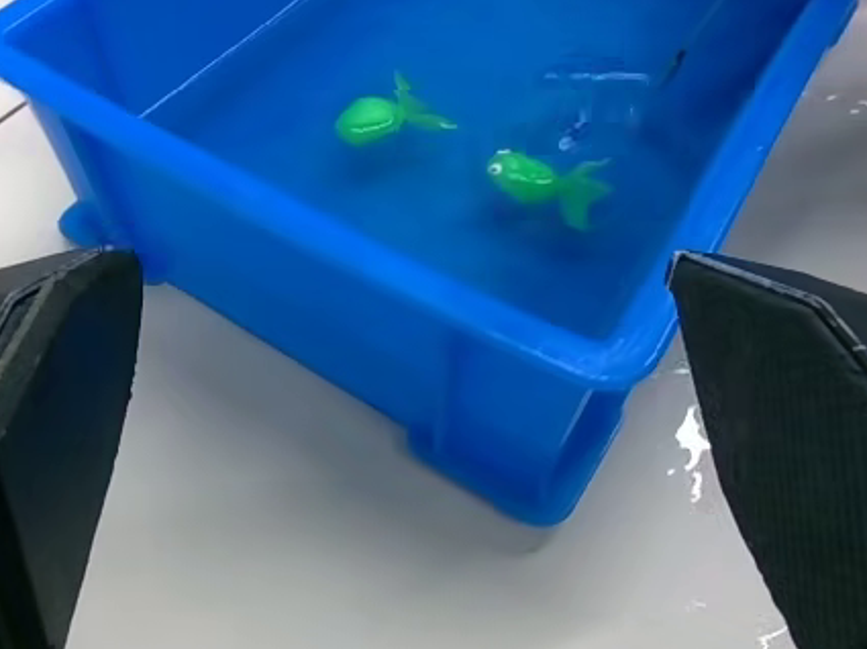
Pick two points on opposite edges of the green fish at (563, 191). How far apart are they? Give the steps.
True span ~ 3.6 cm
Opposite edges: (496, 184), (604, 196)
Span in pixels = sqrt((604 - 496)**2 + (196 - 184)**2) = 109 px
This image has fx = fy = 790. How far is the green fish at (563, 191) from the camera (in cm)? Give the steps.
Depth = focal length * true span / span in pixels = 790 * 3.6 / 109 = 26.1 cm
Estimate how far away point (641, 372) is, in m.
0.15
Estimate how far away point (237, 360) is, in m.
0.24
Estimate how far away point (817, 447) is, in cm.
6.9
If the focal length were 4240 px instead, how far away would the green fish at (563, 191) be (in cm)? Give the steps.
Depth = focal length * true span / span in pixels = 4240 * 3.6 / 109 = 140.0 cm
